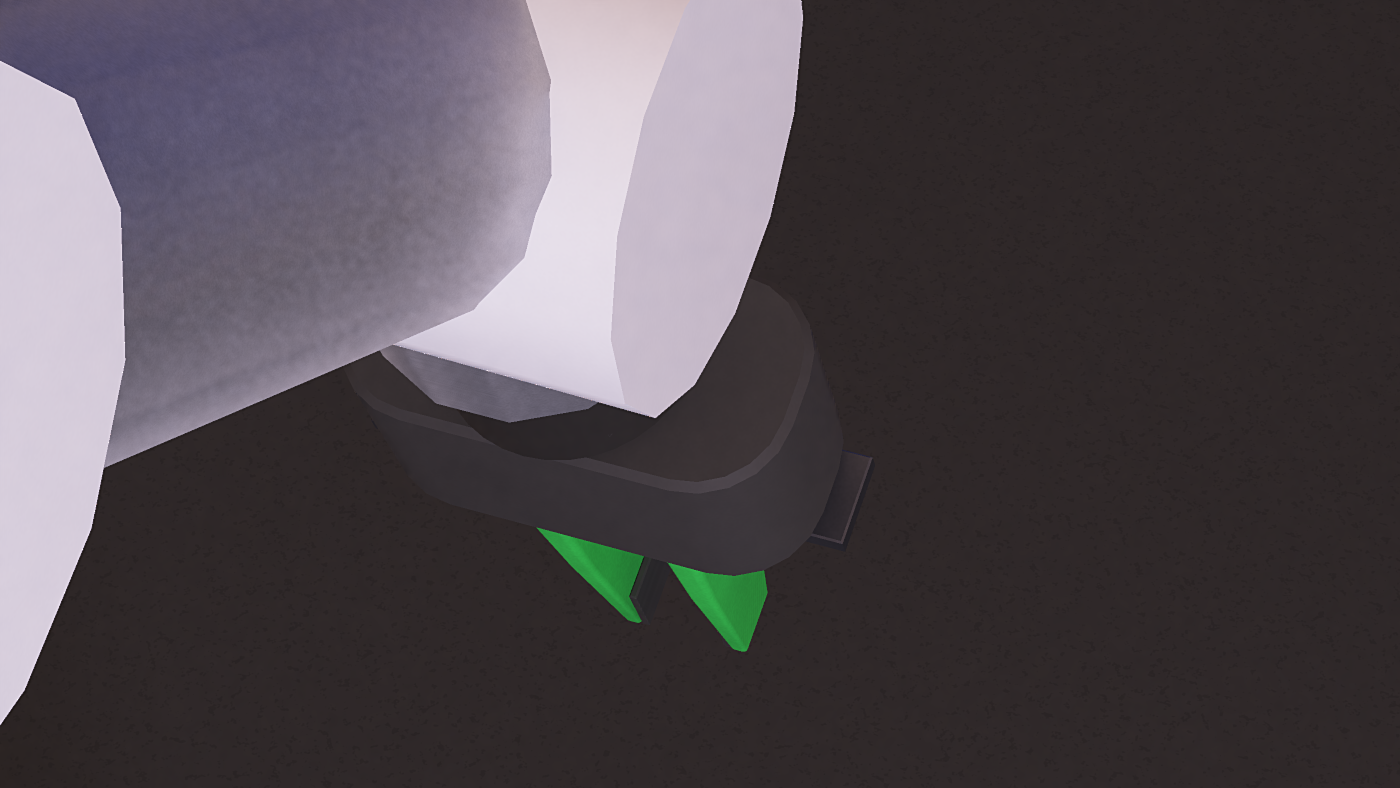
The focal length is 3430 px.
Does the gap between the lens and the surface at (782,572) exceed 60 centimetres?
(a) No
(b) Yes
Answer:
(b) Yes
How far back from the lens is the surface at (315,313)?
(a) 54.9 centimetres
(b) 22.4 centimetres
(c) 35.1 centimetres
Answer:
(a) 54.9 centimetres
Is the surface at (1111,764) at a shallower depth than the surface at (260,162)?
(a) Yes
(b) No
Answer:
(b) No
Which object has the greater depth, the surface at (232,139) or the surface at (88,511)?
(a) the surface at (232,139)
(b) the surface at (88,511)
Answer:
(a) the surface at (232,139)
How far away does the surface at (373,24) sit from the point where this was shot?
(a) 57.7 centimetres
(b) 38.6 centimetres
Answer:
(a) 57.7 centimetres
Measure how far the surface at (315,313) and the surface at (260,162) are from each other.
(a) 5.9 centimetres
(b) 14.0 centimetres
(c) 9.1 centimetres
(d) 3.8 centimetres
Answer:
(d) 3.8 centimetres
